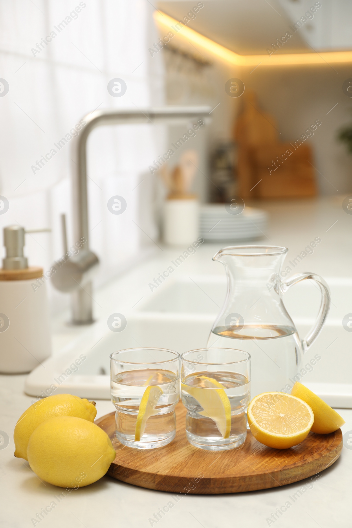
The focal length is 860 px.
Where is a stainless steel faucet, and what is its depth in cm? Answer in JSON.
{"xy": [85, 258], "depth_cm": 138.2}
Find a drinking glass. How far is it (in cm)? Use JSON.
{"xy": [216, 397], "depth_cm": 89.4}
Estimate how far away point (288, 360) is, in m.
0.989
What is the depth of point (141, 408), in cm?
89.4
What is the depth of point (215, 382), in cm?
91.0
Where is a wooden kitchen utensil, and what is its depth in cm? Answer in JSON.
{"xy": [219, 465], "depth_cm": 88.1}
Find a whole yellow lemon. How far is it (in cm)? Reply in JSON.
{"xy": [70, 452], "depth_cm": 84.9}
